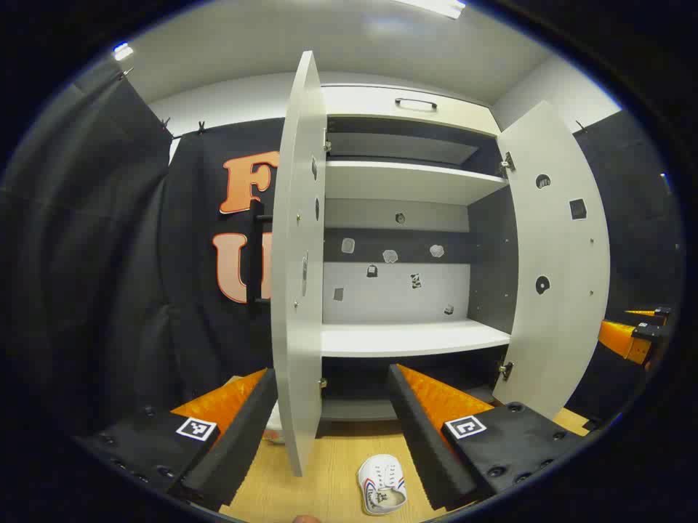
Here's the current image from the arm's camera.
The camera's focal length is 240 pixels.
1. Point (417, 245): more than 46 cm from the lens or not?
yes
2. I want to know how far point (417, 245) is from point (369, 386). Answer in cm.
54 cm
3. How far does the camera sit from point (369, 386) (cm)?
56 cm
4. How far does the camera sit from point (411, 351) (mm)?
439 mm
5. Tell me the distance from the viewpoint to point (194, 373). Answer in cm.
74 cm
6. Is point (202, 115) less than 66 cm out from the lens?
no
